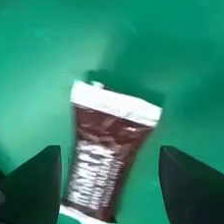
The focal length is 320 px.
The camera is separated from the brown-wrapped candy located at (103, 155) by 5.1 inches.
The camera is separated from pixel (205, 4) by 4.0 inches.
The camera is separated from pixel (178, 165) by 3.6 inches.
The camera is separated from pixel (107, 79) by 4.8 inches.
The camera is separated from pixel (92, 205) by 5.7 inches.
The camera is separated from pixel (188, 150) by 5.1 inches.
